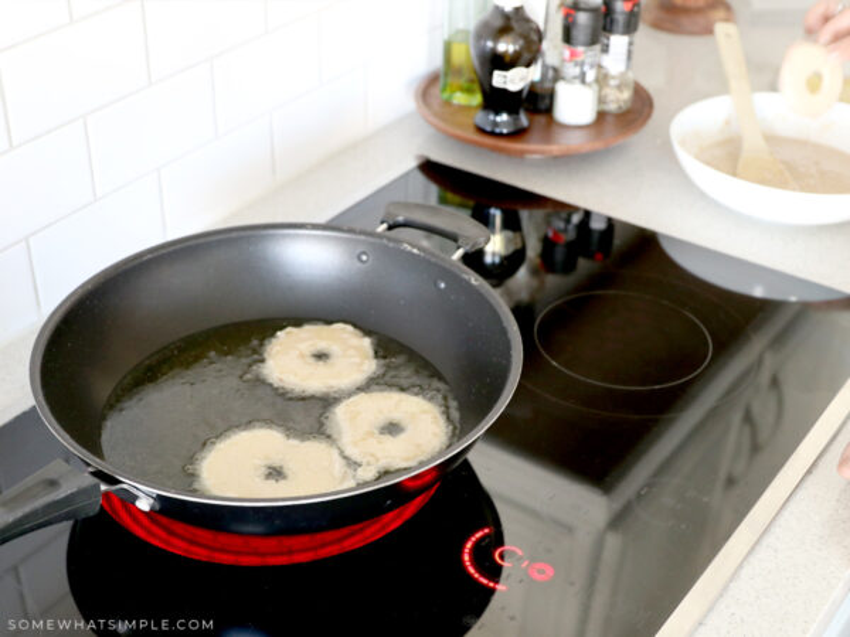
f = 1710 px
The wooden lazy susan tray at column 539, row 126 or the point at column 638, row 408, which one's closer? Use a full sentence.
From the camera's viewpoint, the closer of the point at column 638, row 408 and the wooden lazy susan tray at column 539, row 126 is the point at column 638, row 408.
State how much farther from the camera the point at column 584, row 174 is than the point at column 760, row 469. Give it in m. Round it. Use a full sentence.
The extra depth of the point at column 584, row 174 over the point at column 760, row 469 is 0.4m.
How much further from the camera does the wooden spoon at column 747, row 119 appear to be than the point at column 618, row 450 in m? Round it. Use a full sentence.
The range offset of the wooden spoon at column 747, row 119 beyond the point at column 618, row 450 is 0.4m.
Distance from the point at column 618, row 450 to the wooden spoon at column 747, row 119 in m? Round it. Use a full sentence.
The segment joining the wooden spoon at column 747, row 119 and the point at column 618, row 450 has a length of 0.5m.
